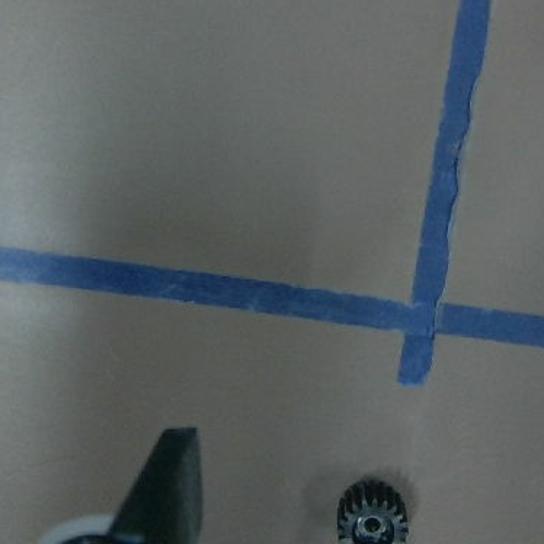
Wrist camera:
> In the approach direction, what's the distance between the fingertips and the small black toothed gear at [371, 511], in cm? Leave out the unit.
4.2
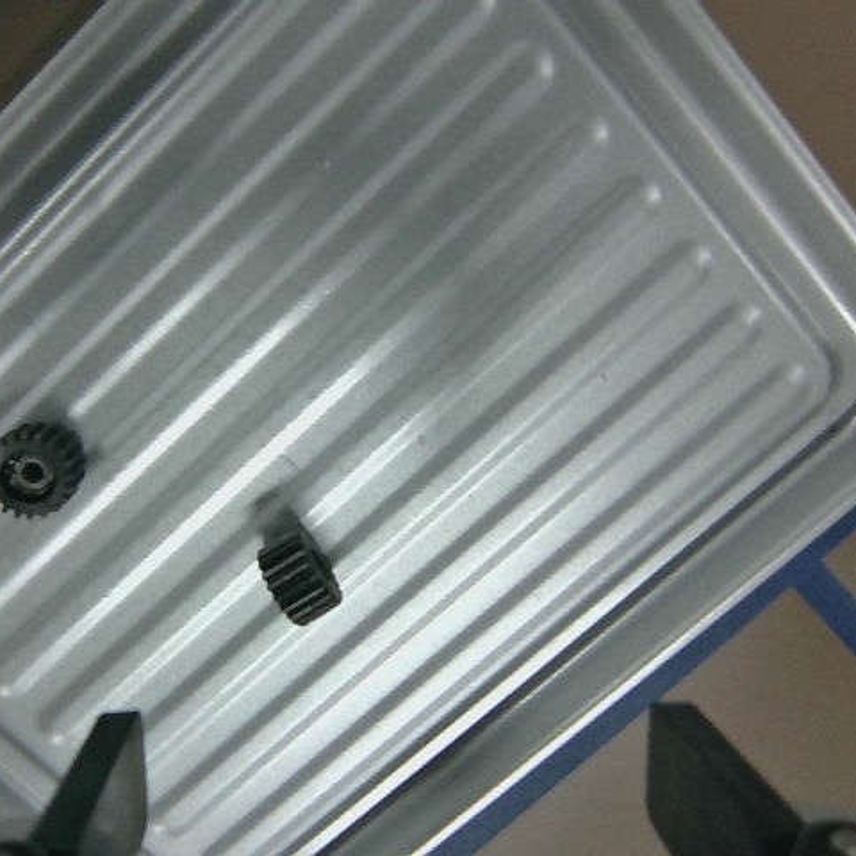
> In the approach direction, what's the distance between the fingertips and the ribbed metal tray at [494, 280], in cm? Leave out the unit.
4.6
